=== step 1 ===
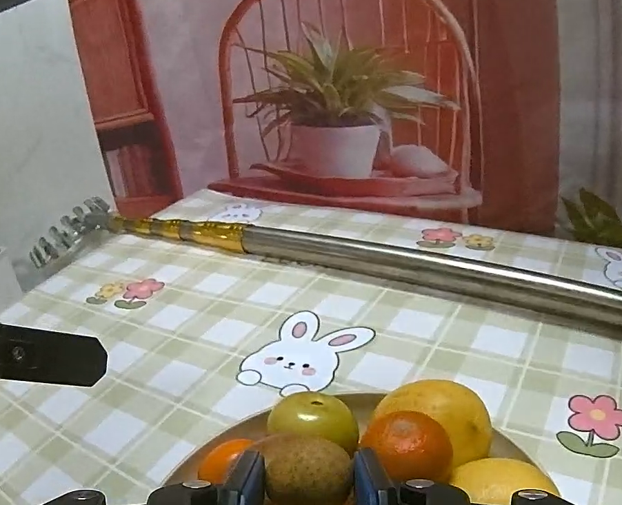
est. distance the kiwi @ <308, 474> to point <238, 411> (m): 0.218
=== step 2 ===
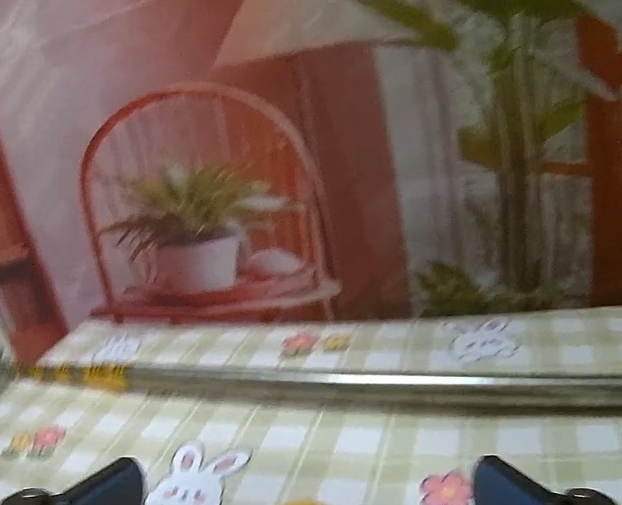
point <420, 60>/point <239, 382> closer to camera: point <239, 382>
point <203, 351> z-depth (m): 0.628
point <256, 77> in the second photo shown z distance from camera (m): 0.736
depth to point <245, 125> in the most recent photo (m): 0.769
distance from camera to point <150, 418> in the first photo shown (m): 0.344
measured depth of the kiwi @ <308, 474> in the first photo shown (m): 0.132
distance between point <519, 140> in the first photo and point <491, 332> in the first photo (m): 0.423
